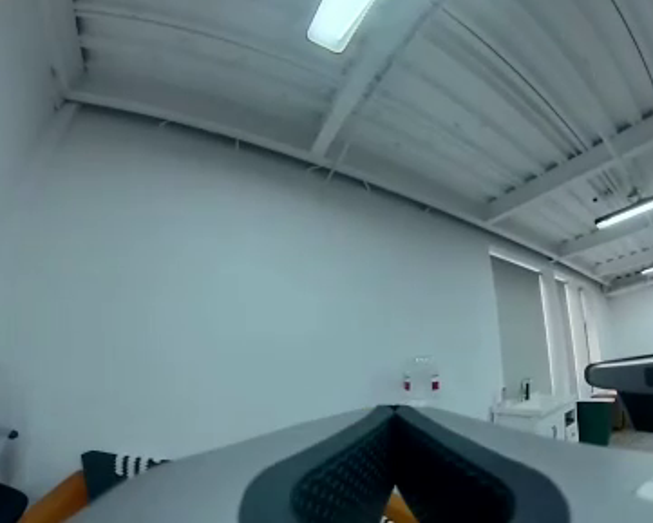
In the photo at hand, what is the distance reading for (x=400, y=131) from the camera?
1.890m

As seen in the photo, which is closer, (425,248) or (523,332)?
(425,248)

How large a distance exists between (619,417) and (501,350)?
2.544 meters

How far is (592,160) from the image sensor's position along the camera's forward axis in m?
1.475

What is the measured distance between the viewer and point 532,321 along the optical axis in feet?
9.125

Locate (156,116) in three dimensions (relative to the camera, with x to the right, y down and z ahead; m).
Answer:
(-1.205, -0.980, 1.707)

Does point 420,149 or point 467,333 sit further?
point 467,333

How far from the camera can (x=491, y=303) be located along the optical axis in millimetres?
2494

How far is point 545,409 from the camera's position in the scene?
164.2 centimetres

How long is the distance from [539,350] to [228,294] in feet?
11.587

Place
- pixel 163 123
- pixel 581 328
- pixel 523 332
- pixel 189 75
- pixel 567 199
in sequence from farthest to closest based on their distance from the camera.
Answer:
pixel 581 328
pixel 523 332
pixel 567 199
pixel 163 123
pixel 189 75

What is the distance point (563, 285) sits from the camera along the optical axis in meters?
3.485

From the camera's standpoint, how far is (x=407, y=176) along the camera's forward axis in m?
2.266

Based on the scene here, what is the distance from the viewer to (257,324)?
166.4 centimetres

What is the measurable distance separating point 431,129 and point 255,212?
1399 mm

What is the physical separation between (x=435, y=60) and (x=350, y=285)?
1574mm

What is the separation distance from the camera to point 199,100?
1767 mm

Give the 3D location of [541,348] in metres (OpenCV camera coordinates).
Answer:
(2.714, 1.135, 2.712)

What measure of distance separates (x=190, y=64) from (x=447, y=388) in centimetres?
302.2

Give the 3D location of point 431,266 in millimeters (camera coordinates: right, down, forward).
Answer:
(931, 46, 2316)

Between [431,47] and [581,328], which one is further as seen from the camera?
[581,328]

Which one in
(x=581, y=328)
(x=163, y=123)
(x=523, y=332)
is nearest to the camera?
(x=163, y=123)

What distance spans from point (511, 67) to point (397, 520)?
2.574 metres
